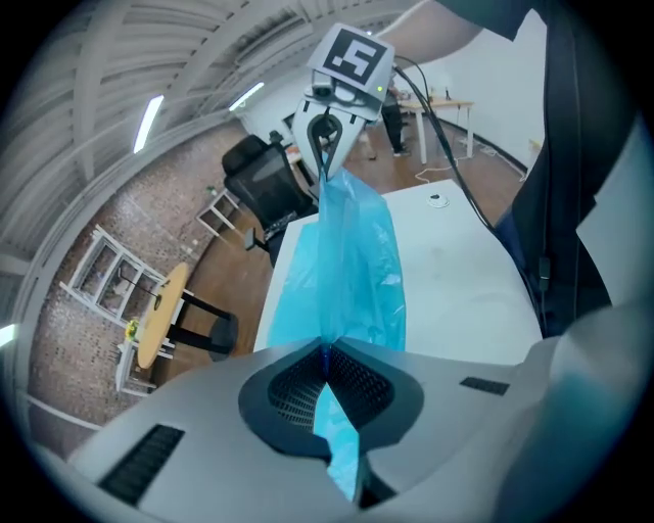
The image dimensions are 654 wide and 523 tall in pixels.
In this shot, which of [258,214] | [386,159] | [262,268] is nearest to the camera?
[258,214]

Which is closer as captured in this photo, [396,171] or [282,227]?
[282,227]

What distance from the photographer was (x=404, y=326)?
239 millimetres

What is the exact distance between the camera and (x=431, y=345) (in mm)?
201

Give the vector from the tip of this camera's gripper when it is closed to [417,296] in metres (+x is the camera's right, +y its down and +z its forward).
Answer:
(0.166, 0.020, 0.147)

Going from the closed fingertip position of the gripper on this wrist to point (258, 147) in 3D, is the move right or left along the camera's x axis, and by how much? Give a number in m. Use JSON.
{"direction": "left", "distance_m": 0.457}

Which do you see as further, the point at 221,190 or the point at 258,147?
the point at 221,190

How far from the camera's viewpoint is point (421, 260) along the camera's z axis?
11.46 inches

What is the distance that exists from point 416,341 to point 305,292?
0.26m

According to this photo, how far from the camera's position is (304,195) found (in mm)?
1184

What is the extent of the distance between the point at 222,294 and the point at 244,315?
2.237 ft

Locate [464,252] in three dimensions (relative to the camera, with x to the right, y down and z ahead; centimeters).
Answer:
(29.2, -1.0, 25.6)

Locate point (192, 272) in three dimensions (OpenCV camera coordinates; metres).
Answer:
(-2.839, 0.315, 2.739)

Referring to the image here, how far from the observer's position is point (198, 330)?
65.12 inches

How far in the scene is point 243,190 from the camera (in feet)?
3.36

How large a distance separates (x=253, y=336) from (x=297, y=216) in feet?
3.83

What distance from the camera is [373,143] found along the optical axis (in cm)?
280.8

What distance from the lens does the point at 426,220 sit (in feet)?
1.11

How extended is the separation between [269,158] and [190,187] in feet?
11.32

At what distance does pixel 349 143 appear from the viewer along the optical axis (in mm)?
179

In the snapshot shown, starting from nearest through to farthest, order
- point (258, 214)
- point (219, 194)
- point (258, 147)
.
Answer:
point (258, 147), point (258, 214), point (219, 194)

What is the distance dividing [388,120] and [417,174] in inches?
39.10

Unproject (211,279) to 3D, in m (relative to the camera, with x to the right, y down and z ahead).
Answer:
(-1.908, 0.367, 2.257)

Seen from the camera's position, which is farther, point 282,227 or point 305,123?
point 282,227

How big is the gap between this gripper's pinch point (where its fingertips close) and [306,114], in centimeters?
24.7

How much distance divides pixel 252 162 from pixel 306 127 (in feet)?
3.40

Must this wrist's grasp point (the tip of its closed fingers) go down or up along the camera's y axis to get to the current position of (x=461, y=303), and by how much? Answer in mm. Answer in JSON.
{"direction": "down", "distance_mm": 28}
